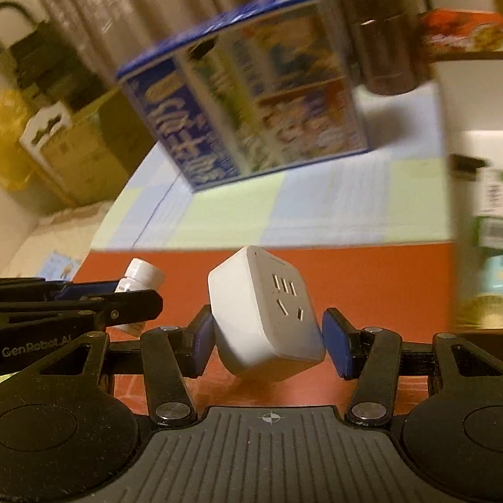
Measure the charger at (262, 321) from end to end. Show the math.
Actual span ≈ 5.5 cm
Edges: (240, 250), (281, 380)
Apparent span = sqrt((281 - 240)^2 + (380 - 250)^2) = 136 px
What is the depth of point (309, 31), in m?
0.31
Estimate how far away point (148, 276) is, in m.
0.19
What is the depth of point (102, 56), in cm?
156.7
